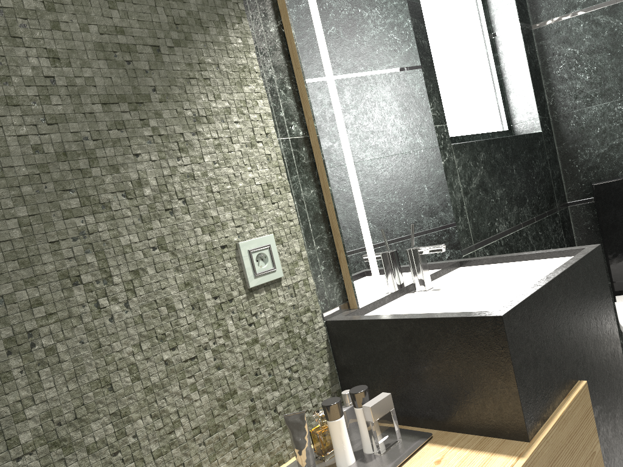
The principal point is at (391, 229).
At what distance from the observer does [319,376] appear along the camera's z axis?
1613 millimetres

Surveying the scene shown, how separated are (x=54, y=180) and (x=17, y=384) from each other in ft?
1.36

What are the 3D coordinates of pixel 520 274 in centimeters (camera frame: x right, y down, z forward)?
(50, 17, 205)

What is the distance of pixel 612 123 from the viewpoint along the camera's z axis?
3.22 meters

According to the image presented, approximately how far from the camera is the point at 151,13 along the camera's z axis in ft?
4.40

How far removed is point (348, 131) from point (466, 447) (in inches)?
41.1

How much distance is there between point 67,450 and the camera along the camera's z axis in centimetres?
108

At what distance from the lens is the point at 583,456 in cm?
147

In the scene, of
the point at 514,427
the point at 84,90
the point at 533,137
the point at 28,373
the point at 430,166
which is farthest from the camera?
the point at 533,137

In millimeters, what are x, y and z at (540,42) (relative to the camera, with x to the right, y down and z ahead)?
(925, -1155, 3287)

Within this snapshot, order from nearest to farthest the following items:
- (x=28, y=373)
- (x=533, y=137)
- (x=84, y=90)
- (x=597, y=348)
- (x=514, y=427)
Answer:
(x=28, y=373) < (x=84, y=90) < (x=514, y=427) < (x=597, y=348) < (x=533, y=137)

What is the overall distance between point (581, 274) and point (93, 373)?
1385 mm

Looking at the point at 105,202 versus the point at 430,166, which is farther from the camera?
the point at 430,166

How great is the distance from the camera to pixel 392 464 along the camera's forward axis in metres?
1.32

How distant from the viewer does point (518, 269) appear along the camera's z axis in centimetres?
205

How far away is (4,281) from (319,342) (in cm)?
84

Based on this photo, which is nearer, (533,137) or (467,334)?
(467,334)

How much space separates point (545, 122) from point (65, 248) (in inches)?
109

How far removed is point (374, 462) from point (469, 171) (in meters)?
1.47

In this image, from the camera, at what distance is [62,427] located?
108cm

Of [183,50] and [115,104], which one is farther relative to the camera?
[183,50]

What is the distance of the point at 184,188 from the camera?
1.35 metres

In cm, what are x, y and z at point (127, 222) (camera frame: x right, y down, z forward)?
(-61, -2, 123)
